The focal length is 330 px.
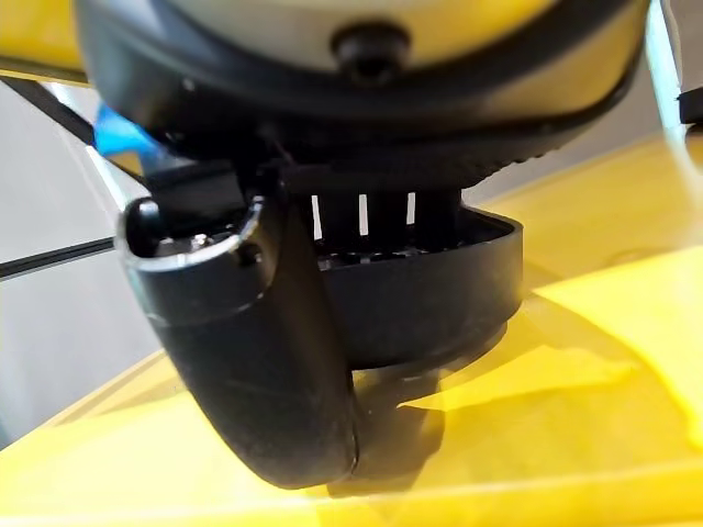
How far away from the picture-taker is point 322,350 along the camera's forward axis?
0.215 feet

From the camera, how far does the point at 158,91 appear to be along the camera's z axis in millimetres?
48

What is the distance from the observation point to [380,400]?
0.351 feet

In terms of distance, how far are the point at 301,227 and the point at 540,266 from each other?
0.499 feet

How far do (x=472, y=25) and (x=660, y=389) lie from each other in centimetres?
8.7

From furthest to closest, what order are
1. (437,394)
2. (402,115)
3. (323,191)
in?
(437,394)
(323,191)
(402,115)

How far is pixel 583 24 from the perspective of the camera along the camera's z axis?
0.044 metres

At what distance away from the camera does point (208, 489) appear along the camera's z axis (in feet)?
0.369

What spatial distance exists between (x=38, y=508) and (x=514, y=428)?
8.42 inches

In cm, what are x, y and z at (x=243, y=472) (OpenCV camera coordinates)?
(-3.6, 6.6, 11.0)

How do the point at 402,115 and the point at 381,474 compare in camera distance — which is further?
the point at 381,474

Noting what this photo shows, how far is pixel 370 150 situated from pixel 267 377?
0.046 meters

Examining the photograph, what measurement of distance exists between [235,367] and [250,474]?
6.9 cm

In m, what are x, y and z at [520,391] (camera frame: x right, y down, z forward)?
(0.047, 0.033, 0.093)

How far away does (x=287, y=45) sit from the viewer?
0.044m

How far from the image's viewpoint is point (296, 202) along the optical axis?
0.209ft

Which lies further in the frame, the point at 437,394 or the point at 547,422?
the point at 437,394

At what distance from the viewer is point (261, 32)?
4.2 centimetres

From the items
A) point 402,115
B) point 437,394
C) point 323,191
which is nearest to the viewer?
point 402,115

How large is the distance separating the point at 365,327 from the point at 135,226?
5.2 cm

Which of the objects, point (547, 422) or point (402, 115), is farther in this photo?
point (547, 422)

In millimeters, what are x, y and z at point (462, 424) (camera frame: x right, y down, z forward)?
(30, 41, 90)

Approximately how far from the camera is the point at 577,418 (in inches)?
3.07
